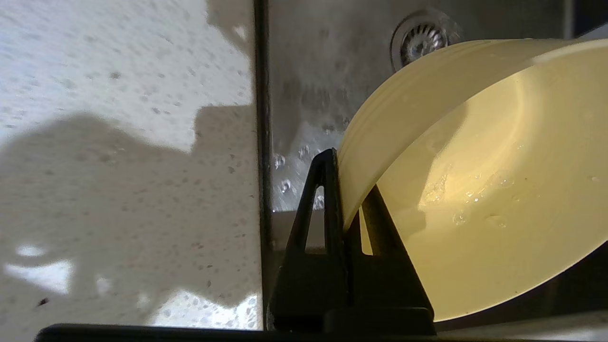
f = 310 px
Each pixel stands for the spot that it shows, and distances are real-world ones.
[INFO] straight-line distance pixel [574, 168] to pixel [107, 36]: 25.1 cm
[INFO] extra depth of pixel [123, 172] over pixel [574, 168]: 5.4 cm
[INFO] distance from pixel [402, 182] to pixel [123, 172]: 16.1 cm
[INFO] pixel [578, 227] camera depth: 12.8 cm
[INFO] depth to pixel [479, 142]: 14.7 cm
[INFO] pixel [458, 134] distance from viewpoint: 14.4 cm
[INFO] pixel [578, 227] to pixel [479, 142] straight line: 5.2 cm
